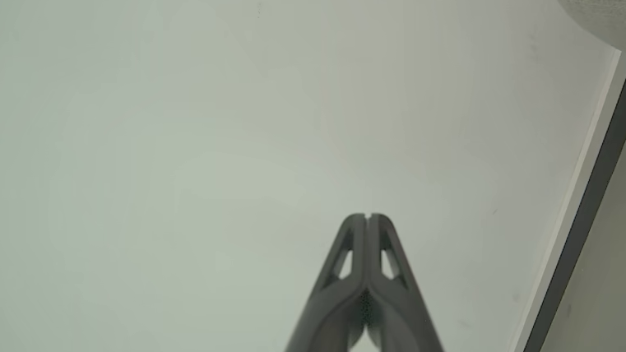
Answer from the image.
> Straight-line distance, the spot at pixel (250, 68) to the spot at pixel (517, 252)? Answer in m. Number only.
0.592
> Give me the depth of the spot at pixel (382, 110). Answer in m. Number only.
0.638
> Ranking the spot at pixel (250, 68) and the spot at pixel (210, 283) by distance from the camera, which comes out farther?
spot at pixel (210, 283)
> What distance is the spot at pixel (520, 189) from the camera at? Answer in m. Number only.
0.677
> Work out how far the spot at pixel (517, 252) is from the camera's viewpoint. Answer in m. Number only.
0.736
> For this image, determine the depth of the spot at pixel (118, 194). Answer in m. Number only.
0.733
